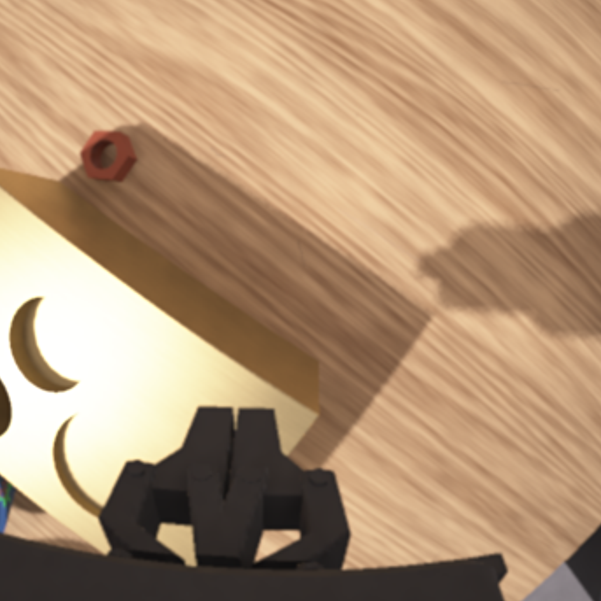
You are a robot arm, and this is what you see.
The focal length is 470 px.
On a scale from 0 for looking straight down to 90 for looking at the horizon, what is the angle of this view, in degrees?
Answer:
~8°.
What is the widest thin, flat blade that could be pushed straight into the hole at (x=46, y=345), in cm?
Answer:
~4.0 cm.
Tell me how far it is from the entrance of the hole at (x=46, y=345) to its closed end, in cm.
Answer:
~1.1 cm.
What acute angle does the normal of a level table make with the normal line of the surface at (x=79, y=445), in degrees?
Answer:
~0°.
